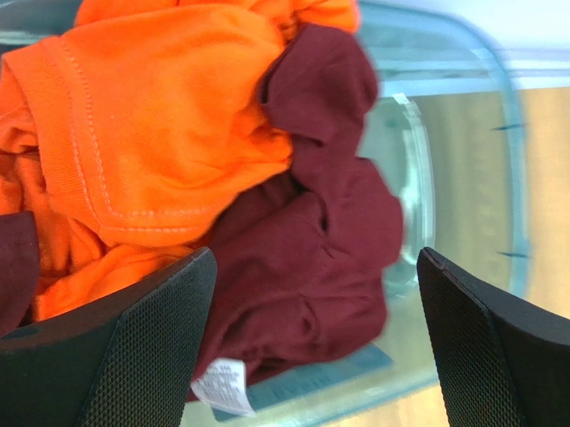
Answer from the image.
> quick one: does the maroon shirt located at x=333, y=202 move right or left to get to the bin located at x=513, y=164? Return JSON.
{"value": "right"}
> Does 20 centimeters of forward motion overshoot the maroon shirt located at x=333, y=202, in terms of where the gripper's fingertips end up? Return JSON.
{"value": true}
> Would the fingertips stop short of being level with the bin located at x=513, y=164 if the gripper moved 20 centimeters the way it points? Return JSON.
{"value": false}
